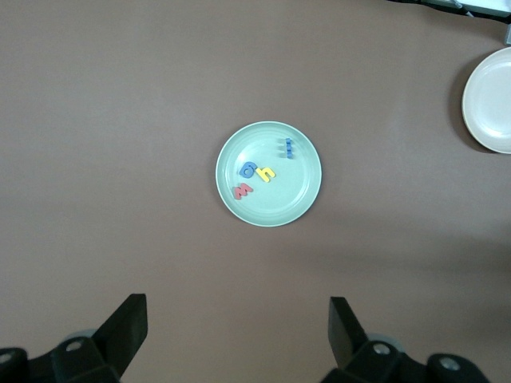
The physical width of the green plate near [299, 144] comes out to 20 centimeters.
